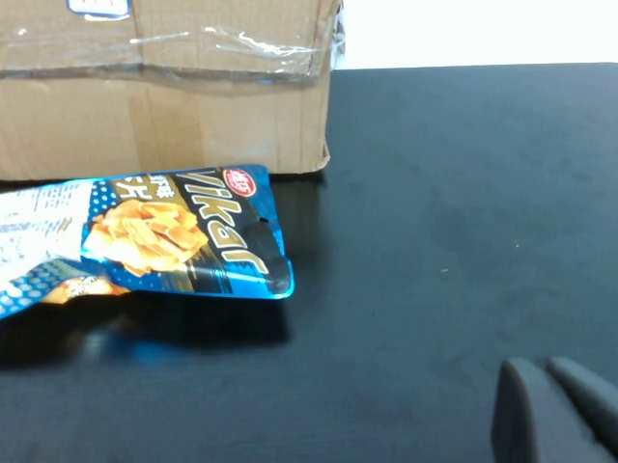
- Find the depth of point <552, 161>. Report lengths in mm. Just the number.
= 527
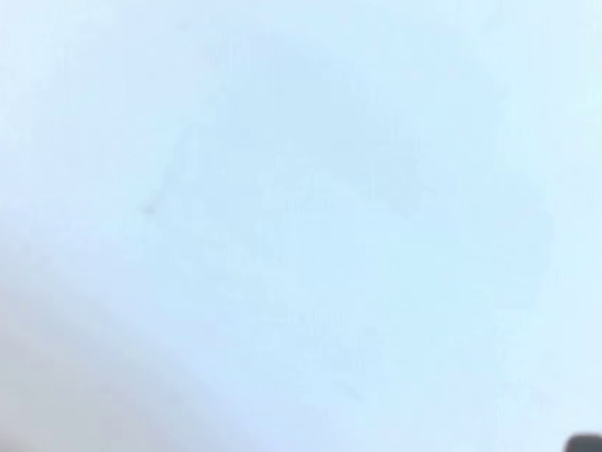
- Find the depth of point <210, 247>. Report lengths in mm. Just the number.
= 383
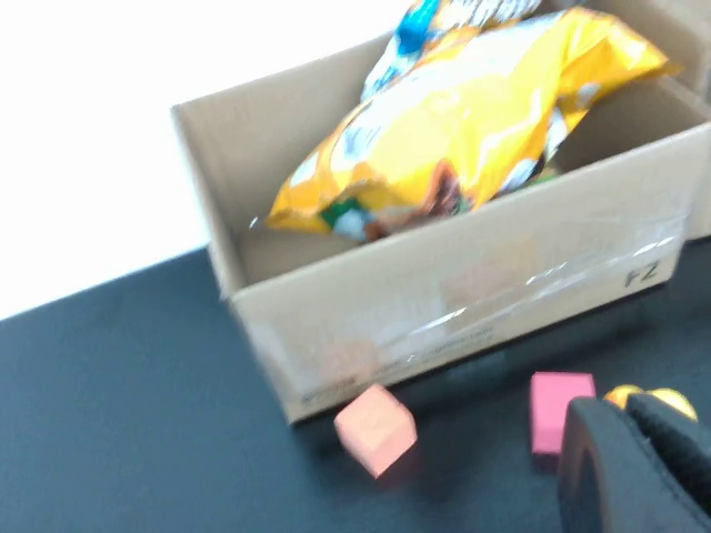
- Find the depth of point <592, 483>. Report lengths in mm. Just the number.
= 95
